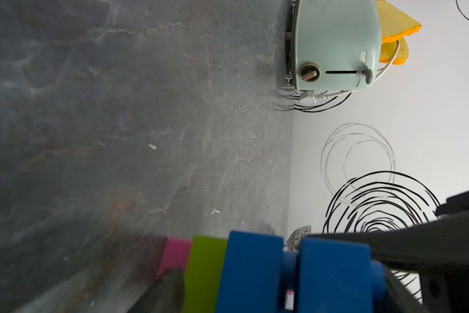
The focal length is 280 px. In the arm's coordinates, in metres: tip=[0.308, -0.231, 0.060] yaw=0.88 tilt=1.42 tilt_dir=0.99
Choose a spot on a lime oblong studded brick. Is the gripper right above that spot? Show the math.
Lime oblong studded brick: pixel (207, 255)
Going straight down, the gripper lands at: (212, 269)
Error right in the image ≈ 0.004 m
Error up in the image ≈ 0.002 m
Image right, in the arm's axes = (cos(yaw), sin(yaw)) = (cos(0.88), sin(0.88)) = (0.637, 0.771)
Image up, in the arm's axes = (-sin(yaw), cos(yaw)) = (-0.771, 0.637)
Move = error right × image right + error up × image up = 0.004 × (0.637, 0.771) + 0.002 × (-0.771, 0.637) = (0.001, 0.004) m
Target = tip + move = (0.308, -0.231) + (0.001, 0.004) = (0.309, -0.227) m
Length of the move = √(0.001² + 0.004²) = 0.004 m
Lined up (within 0.02 m)? 0.004 < 0.02, so yes
